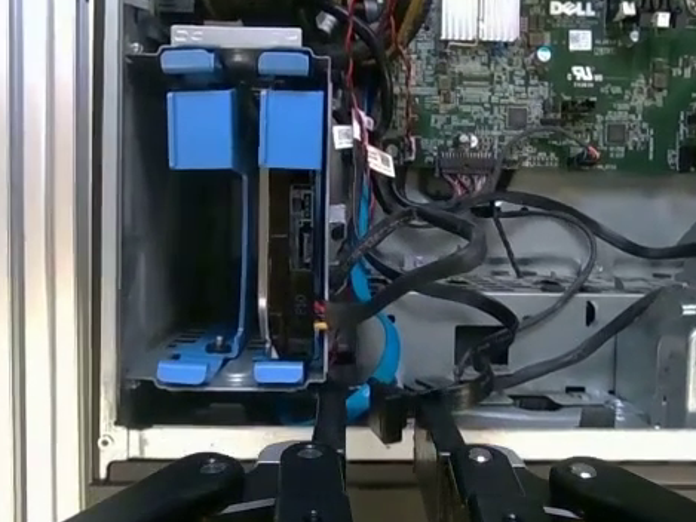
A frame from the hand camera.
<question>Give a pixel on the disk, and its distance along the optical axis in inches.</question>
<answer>[294, 246], 8.0 in</answer>
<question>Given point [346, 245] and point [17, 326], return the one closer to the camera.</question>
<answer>Point [346, 245]</answer>
